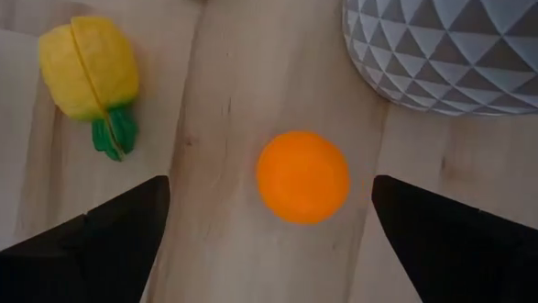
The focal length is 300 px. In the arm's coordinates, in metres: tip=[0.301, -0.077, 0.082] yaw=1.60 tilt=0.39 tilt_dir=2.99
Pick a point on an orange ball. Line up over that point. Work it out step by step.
Orange ball: at (304, 176)
Spot straight below the gripper: (256, 177)
Error right in the image ~ 0.025 m
Error up in the image ~ 0.001 m
Image right, in the arm's axes = (cos(yaw), sin(yaw)) = (cos(1.60), sin(1.60)) = (-0.029, 1.000)
Image up, in the arm's axes = (-sin(yaw), cos(yaw)) = (-1.000, -0.029)
Move = error right * image right + error up * image up = 0.025 * (-0.029, 1.000) + 0.001 * (-1.000, -0.029) = (-0.002, 0.025) m
Goal = tip + move = (0.301, -0.077) + (-0.002, 0.025) = (0.299, -0.052) m
Distance to move = sqrt((-0.002)**2 + 0.025**2) = 0.025 m
Lined up before moving (within 0.02 m)? 0.025 >= 0.02, so no
